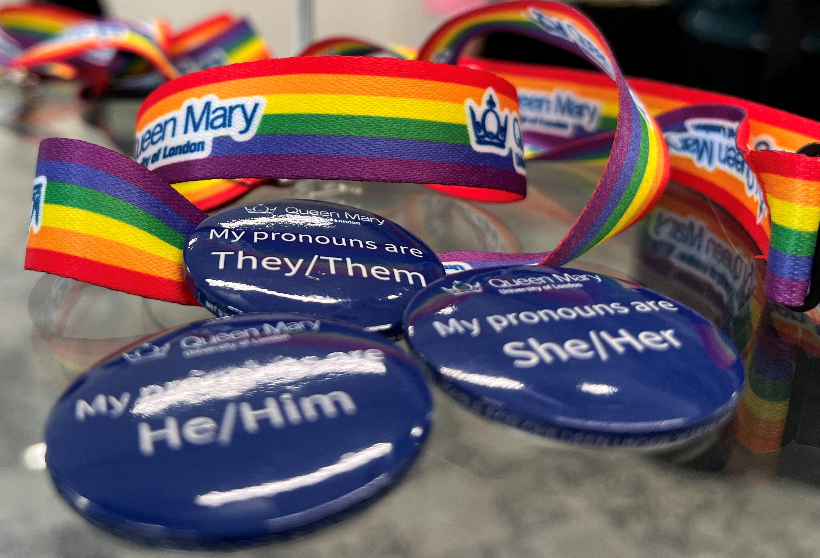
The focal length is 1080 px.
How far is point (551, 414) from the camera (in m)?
0.13
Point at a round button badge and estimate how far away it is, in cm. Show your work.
Position in the image: (235, 428)
Endpoints: (48, 461), (429, 395)
Size in the image = √((429 - 48)² + (461 - 395)²) = 387 px
Physical size ≈ 4.4 cm
Distance = focal length · physical size / size in the image = 1080 · 4.4 / 387 = 12.3 cm
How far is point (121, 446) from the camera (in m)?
0.12
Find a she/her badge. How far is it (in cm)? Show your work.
Position in the image: (576, 354)
Endpoints: (404, 320), (739, 391)
Size in the image = √((739 - 404)² + (391 - 320)²) = 342 px
Physical size ≈ 4.4 cm
Distance = focal length · physical size / size in the image = 1080 · 4.4 / 342 = 13.9 cm
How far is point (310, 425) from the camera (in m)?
0.12
